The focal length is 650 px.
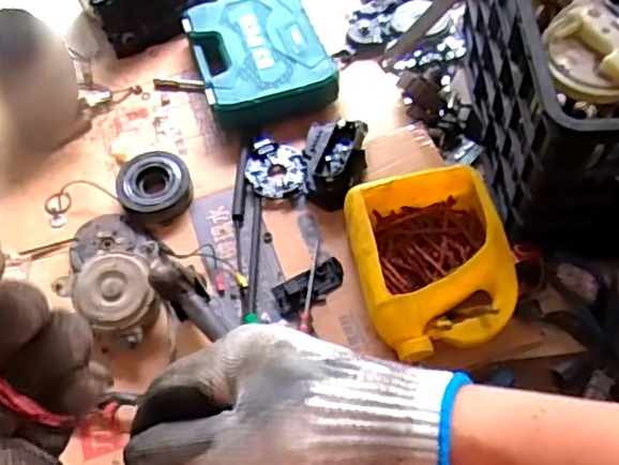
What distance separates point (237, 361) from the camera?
10.46 inches

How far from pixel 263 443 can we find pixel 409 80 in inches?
32.58

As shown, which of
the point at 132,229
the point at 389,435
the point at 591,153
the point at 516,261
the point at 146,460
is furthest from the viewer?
the point at 132,229

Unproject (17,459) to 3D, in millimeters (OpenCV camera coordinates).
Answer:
(-107, 83, 239)

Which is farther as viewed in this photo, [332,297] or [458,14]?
[458,14]

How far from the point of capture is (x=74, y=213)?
94.8cm

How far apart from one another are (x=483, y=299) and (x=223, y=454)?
0.601m

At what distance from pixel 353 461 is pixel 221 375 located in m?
0.065

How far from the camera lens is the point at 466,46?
1.030 meters

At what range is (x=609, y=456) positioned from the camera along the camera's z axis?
0.723 ft

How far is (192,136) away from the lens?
1.015 m

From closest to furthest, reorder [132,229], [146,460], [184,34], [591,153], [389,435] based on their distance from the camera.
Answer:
[389,435] → [146,460] → [591,153] → [132,229] → [184,34]

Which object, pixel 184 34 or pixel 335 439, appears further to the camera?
pixel 184 34

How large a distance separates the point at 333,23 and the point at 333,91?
0.176 metres

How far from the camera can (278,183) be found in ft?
3.056

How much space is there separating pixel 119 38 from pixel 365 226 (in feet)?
1.881

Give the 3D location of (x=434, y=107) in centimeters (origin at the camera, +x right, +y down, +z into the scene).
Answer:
(18.4, -18.4, 96.2)

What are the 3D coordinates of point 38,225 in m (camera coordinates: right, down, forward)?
(-0.390, -0.010, 0.936)

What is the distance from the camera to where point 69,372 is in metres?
0.238

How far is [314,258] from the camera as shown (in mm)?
868

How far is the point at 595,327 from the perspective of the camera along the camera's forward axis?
0.789 meters

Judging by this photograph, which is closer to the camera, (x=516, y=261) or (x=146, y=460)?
(x=146, y=460)

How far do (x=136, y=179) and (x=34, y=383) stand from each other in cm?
72.6
